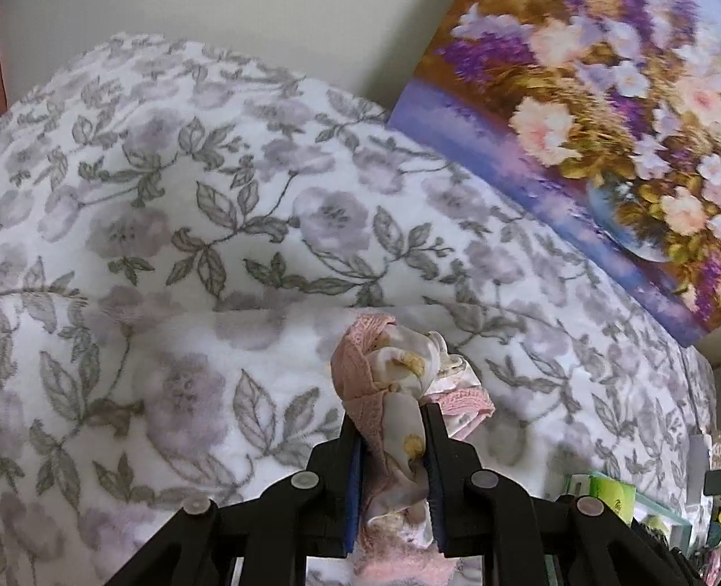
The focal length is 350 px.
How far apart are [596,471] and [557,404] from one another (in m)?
0.091

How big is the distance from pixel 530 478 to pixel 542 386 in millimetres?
85

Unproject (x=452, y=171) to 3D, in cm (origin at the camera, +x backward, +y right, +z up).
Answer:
(-36.2, 9.9, 13.6)

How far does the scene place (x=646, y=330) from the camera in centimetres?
37.3

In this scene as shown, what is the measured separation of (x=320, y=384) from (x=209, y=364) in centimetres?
7.5

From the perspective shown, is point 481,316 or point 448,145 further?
point 448,145

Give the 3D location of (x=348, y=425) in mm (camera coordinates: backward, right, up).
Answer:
(-99, -4, -39)

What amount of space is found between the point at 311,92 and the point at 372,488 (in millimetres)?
402

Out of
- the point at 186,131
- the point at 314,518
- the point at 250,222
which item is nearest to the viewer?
the point at 314,518

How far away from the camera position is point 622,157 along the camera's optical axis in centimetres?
28.1

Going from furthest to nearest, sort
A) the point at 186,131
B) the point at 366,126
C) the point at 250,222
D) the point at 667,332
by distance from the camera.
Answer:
the point at 667,332 → the point at 366,126 → the point at 186,131 → the point at 250,222

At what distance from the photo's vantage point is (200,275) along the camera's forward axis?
232 mm

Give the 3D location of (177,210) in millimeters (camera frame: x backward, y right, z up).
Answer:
(-249, -147, 68)

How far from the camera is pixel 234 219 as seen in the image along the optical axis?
0.851 ft

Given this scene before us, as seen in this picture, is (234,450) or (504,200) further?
(504,200)

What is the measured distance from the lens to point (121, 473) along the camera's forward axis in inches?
6.23

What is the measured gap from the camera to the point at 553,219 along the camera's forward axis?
1.223 ft

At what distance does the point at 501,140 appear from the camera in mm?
334

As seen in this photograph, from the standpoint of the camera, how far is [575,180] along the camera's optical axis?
32.7 cm

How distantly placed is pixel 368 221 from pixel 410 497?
24.3cm

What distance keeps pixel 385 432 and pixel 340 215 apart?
224 mm

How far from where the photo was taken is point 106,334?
18.9 cm

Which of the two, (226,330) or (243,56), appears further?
(243,56)
